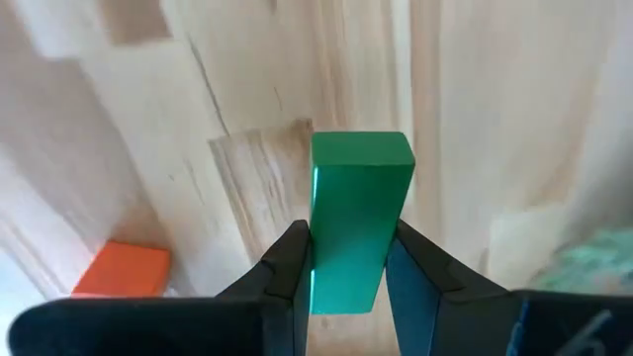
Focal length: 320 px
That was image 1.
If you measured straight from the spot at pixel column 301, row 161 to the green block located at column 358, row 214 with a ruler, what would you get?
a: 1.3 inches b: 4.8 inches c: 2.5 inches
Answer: c
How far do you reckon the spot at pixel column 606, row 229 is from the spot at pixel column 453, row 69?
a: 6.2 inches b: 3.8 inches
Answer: a
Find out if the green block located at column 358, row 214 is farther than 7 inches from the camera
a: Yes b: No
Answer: b
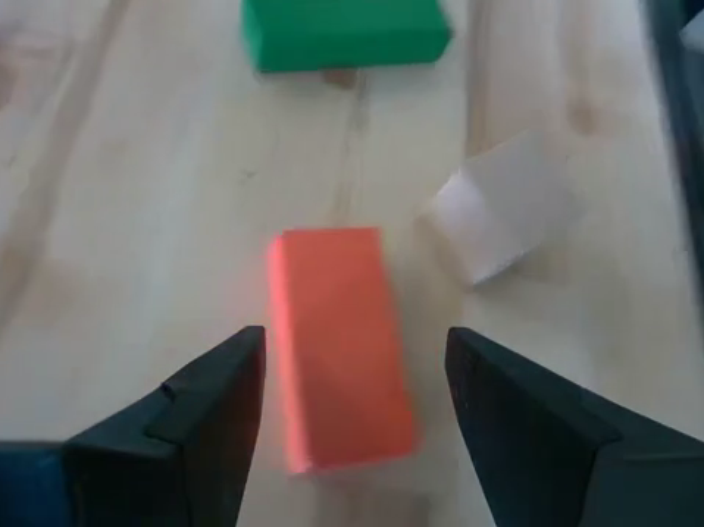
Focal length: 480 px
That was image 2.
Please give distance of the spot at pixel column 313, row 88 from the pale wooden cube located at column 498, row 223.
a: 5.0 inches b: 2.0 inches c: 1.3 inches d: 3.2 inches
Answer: d
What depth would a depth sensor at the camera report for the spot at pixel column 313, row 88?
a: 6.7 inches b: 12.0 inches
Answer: a
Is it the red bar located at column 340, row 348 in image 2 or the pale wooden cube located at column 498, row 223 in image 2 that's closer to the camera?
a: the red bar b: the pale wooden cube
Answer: a
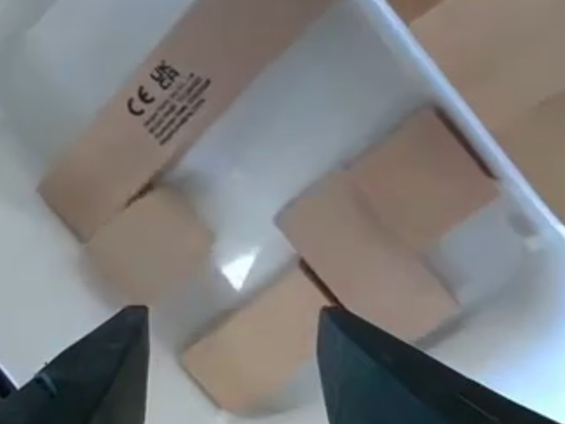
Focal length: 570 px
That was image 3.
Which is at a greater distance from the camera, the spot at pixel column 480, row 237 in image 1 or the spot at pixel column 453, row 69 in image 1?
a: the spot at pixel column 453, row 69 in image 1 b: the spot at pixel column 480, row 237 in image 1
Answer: b
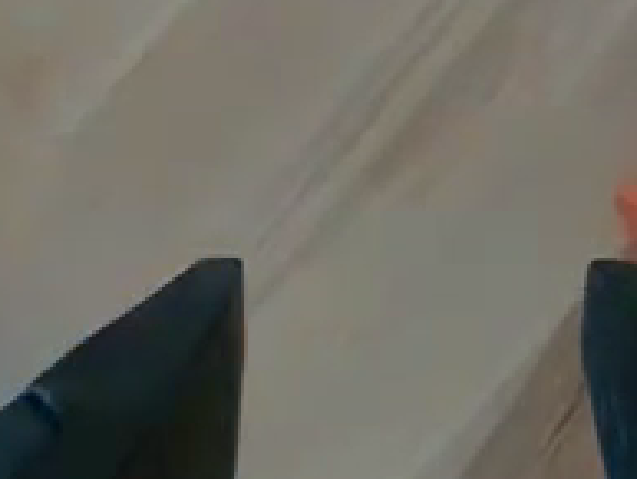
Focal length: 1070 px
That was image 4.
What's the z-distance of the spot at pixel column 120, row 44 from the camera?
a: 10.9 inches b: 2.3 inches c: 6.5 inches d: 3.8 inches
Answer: a
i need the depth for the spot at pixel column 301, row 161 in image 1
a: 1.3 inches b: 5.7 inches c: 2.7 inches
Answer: b
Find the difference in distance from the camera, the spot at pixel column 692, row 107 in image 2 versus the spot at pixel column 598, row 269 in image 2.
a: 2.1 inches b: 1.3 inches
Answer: a
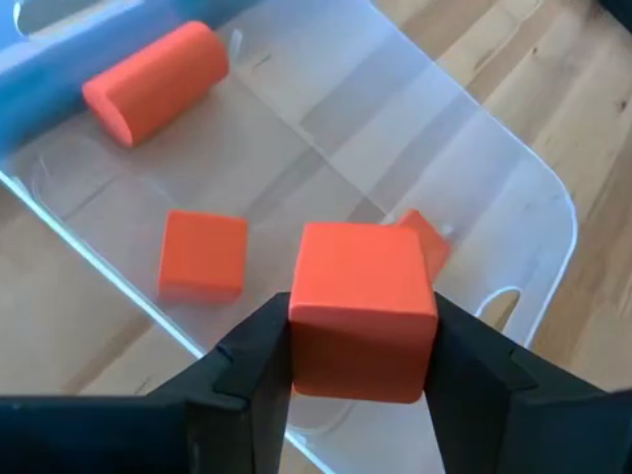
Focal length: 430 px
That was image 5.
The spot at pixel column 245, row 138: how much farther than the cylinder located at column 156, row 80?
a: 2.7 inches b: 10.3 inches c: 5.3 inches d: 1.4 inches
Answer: d
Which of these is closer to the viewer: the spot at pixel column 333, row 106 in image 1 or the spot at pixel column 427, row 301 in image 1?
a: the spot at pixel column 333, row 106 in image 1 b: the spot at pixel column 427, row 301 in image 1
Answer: b
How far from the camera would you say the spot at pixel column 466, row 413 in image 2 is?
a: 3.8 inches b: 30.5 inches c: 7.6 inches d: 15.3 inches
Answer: a
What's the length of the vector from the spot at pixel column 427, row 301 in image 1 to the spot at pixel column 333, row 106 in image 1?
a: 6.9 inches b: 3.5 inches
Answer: b
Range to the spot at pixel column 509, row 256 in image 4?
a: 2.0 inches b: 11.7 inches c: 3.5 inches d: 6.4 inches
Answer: b
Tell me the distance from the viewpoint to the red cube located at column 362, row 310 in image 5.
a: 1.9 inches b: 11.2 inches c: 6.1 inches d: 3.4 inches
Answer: d
